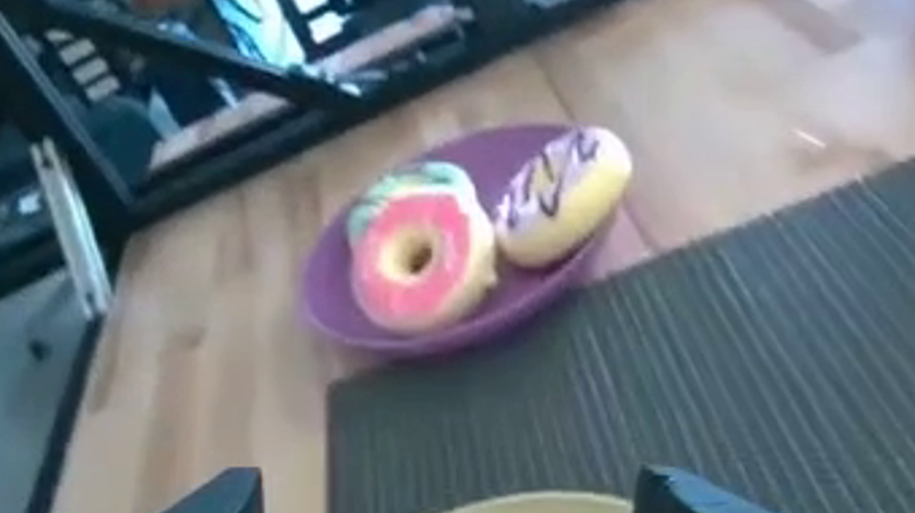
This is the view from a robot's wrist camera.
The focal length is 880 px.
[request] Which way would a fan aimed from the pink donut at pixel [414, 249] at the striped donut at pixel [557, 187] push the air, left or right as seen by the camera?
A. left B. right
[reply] B.
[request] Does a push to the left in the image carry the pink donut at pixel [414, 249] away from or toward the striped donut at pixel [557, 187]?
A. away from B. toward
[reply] A.
